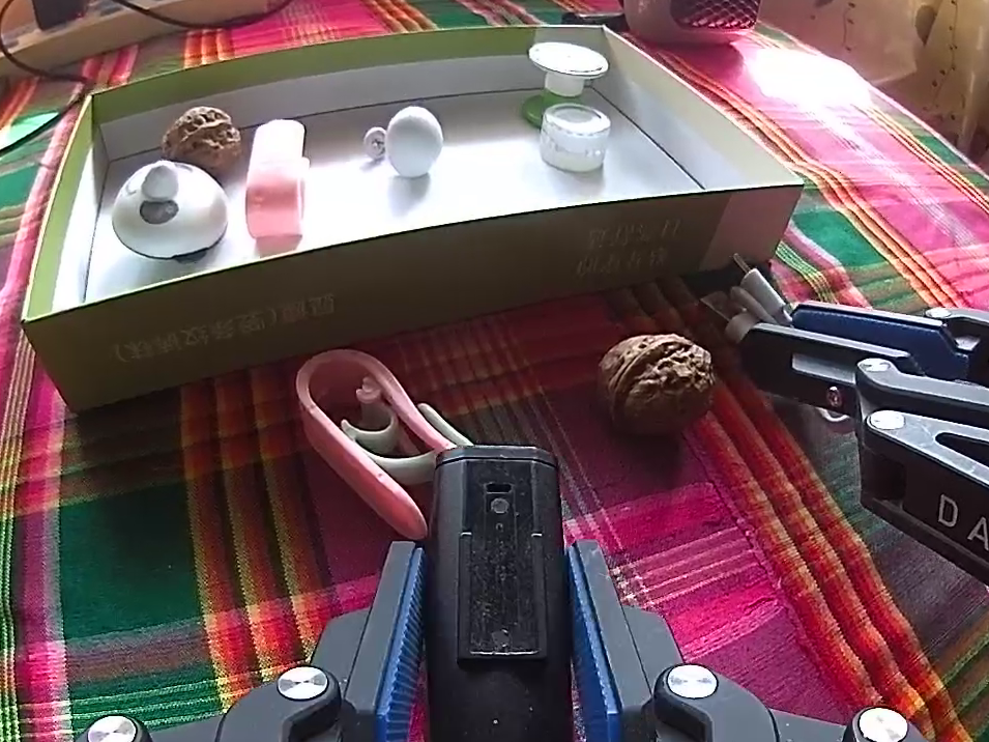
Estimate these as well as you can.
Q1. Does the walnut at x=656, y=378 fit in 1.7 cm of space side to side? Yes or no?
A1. No.

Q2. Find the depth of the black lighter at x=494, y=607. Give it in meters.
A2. About 0.10 m.

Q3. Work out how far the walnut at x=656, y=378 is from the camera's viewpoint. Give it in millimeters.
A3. About 150 mm.

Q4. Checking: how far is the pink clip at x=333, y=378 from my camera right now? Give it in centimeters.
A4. About 15 cm.

